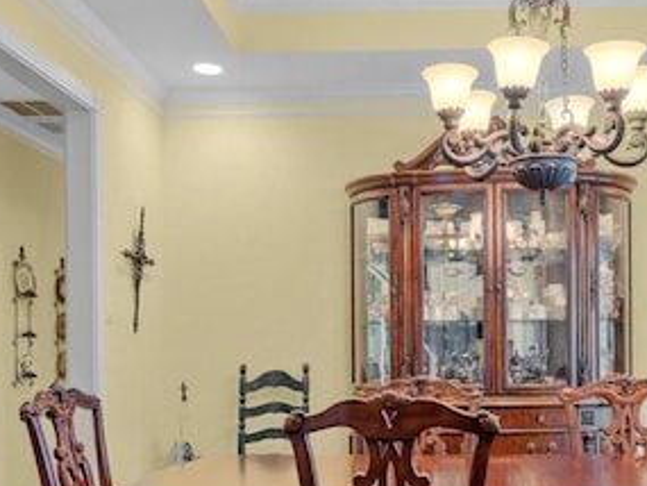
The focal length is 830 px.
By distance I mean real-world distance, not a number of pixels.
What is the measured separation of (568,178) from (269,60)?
7.31 feet

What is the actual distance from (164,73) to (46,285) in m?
1.89

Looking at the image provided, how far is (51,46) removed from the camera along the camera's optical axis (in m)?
3.68

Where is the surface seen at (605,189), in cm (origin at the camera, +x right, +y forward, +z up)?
(147, 426, 28)

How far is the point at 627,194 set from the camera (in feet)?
14.4

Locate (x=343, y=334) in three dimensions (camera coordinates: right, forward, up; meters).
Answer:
(0.12, 4.66, -0.52)

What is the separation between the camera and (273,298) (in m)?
4.75

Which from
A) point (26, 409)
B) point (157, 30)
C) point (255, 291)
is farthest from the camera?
point (255, 291)

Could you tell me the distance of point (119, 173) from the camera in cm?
430

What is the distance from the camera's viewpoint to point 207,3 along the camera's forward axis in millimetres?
3779

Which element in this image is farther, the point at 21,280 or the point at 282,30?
the point at 21,280

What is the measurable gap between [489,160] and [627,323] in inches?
82.6

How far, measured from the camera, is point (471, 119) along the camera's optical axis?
2766 mm

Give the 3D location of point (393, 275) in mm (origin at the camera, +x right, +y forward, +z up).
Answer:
(371, 4280, -176)

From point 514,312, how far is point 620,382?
1185 millimetres

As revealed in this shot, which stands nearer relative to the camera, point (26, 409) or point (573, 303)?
point (26, 409)

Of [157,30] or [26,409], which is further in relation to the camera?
[157,30]

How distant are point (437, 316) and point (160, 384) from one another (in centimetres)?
165

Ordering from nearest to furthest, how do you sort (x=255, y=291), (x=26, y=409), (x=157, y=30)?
(x=26, y=409), (x=157, y=30), (x=255, y=291)

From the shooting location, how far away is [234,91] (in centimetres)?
484

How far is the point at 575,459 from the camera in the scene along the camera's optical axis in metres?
2.70

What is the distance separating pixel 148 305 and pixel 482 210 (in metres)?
1.88

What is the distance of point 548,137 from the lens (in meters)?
3.00
